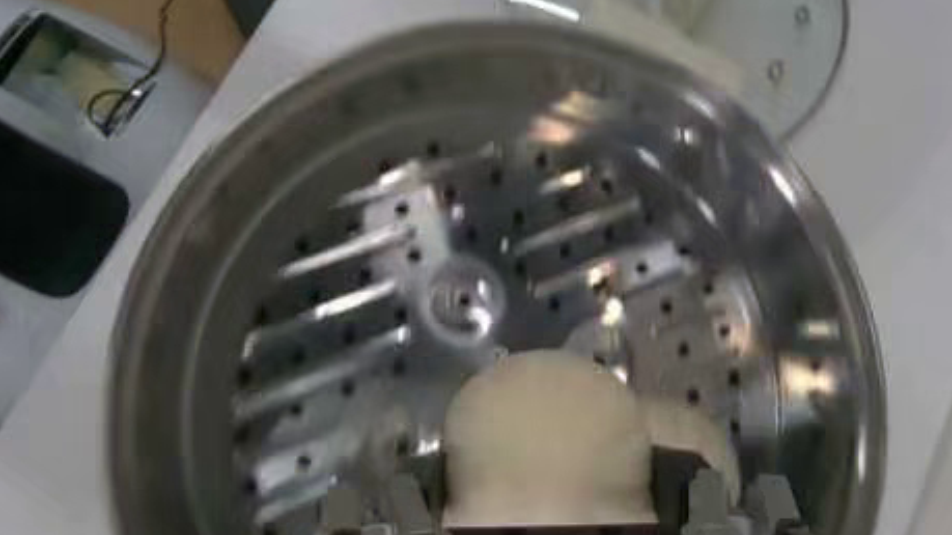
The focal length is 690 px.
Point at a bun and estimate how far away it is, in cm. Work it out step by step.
Location: (546, 436)
Opposite edges: (445, 439), (648, 435)
Size in the image = √((648 − 445)² + (439 − 435)²) = 203 px
Actual size ≈ 6.8 cm
Distance = focal length × actual size / size in the image = 690 × 6.8 / 203 = 23.1 cm
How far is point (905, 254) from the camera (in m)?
0.550
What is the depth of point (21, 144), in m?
0.803
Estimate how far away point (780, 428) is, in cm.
33.2
